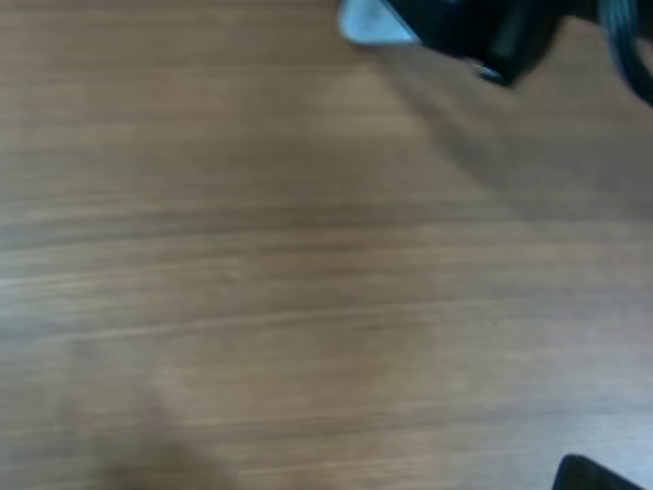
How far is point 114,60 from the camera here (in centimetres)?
32.6

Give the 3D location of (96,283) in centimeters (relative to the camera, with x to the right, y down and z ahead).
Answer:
(-10.9, 1.8, 28.3)

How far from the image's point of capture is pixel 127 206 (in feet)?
0.982

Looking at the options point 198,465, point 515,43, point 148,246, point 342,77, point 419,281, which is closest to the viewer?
point 515,43

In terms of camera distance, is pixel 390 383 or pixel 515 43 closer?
pixel 515 43

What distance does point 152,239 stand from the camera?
296 mm

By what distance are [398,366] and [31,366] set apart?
17.1cm

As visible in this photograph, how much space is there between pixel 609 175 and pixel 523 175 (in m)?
0.051

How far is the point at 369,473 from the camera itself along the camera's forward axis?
28.2 centimetres

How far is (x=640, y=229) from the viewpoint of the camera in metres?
0.362

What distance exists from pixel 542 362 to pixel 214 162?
0.192m

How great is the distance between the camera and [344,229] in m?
0.322

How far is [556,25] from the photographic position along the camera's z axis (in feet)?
0.765

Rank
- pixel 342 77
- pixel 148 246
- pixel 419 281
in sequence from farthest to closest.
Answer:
pixel 342 77 > pixel 419 281 > pixel 148 246

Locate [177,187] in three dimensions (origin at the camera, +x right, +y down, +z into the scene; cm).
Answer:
(-7.6, -2.9, 30.9)

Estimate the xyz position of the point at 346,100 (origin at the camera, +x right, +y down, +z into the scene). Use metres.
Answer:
(0.010, -0.078, 0.349)

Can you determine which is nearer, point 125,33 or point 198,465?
point 198,465

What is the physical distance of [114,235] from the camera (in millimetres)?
293

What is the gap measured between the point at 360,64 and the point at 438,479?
22.2 centimetres

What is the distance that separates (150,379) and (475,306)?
0.163 meters

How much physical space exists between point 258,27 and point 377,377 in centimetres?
20.2

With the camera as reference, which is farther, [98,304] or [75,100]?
[75,100]

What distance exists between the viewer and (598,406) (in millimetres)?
320
